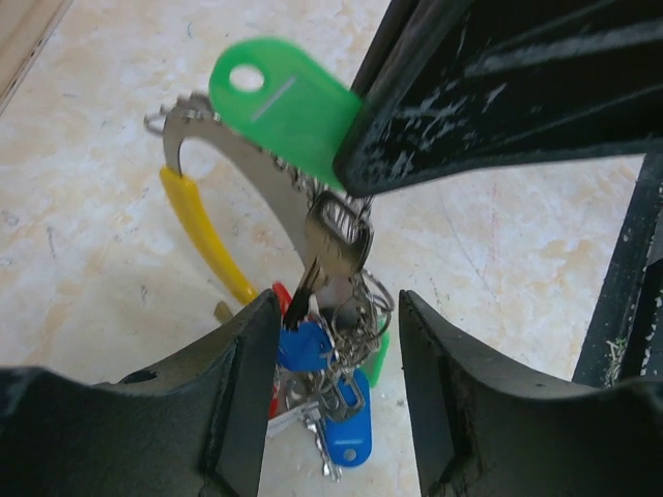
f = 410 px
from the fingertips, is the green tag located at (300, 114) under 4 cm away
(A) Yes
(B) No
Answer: B
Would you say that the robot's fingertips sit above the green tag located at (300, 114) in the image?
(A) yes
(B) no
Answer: B
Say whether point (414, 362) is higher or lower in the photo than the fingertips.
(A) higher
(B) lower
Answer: B
